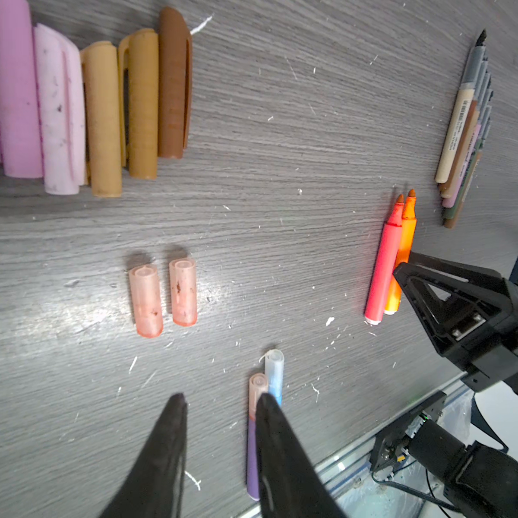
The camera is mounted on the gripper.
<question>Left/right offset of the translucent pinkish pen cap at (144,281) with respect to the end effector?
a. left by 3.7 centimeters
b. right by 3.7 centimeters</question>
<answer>a</answer>
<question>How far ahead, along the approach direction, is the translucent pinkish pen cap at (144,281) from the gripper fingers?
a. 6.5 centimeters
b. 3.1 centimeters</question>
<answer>a</answer>
